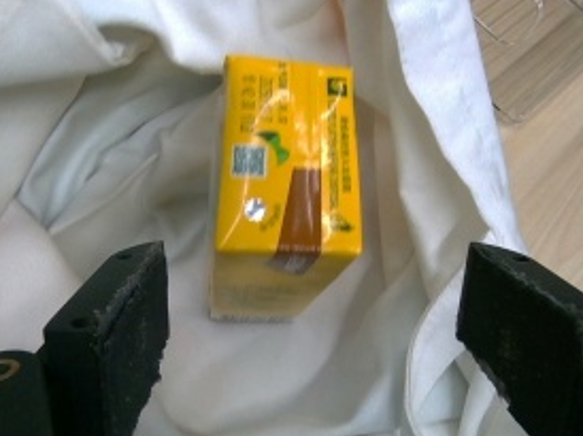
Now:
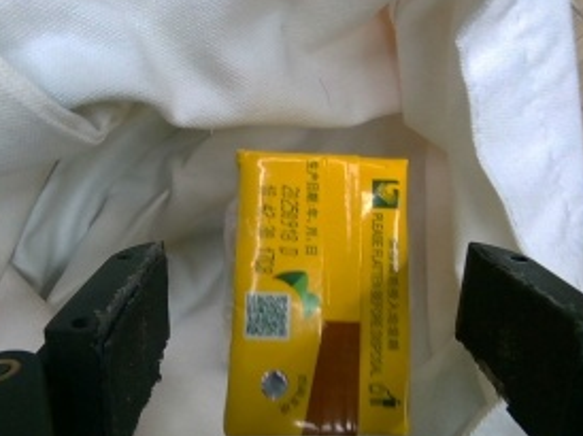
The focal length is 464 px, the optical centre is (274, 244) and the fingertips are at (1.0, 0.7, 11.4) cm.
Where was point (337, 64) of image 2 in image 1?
[299, 43]
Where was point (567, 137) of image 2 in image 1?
[473, 79]
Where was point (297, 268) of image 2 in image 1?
[272, 130]
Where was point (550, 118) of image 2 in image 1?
[459, 63]
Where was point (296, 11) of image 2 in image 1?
out of view
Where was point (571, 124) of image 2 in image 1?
[476, 71]
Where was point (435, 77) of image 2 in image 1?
[374, 44]
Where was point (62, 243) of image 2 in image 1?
[61, 193]
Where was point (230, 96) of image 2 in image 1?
[217, 45]
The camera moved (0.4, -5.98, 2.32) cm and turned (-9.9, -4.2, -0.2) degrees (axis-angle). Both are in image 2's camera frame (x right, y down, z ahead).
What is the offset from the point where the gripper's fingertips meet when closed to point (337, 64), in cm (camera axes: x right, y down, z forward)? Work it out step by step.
Match in image 1: (299, 43)
Lens distortion: small
Corrected for the turn = (299, 43) rotated by (9.9, 4.2, 0.2) degrees = (339, -63)
Disparity in y = -63 − 64 = -127 px
Pixels from centre = -63 − 244 = -307 px
Depth = (focal length × move down − pixels from centre × move ahead) / disparity = (464 × (-5.98) − (-307) × 2.32) / (-127) = (-2774.72 − (-712.24)) / (-127) = -2062.48 / (-127) = 16.2 cm
Right of the camera = (x − centre x) × depth / focal length = (337 − 274) × 16.2 / 464 = 2.2 cm
Down from the camera = (y − centre y) × depth / focal length = (64 − 244) × 16.2 / 464 = -6.3 cm
From the fingertips = (right, down, depth) − fingertips = (2.2, -6.3, 16.2) − (1.0, 0.7, 11.4) = (1.2, -7.0, 4.8) cm
Between the fingers? no
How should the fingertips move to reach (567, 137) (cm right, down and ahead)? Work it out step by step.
Match in image 1: (473, 79)
Lens distortion: small
Corrected for the turn = (473, 79) rotated by (9.9, 4.2, 0.2) degrees = (535, -26)
Disparity in y = -26 − 137 = -163 px
Pixels from centre = -26 − 244 = -270 px
Depth = (focal length × move down − pixels from centre × move ahead) / disparity = (464 × (-5.98) − (-270) × 2.32) / (-163) = (-2774.72 − (-626.4)) / (-163) = -2148.32 / (-163) = 13.2 cm
Right of the camera = (x − centre x) × depth / focal length = (567 − 274) × 13.2 / 464 = 8.3 cm
Down from the camera = (y − centre y) × depth / focal length = (137 − 244) × 13.2 / 464 = -3.0 cm
From the fingertips = (right, down, depth) − fingertips = (8.3, -3.0, 13.2) − (1.0, 0.7, 11.4) = (7.3, -3.7, 1.8) cm
Between the fingers? no
